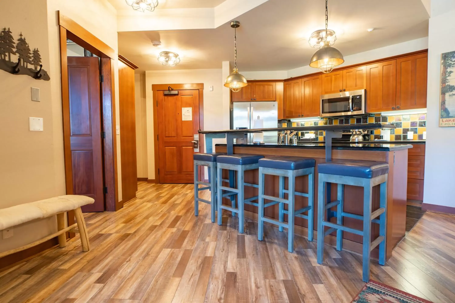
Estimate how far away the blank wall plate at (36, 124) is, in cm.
181.2
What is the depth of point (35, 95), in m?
1.82
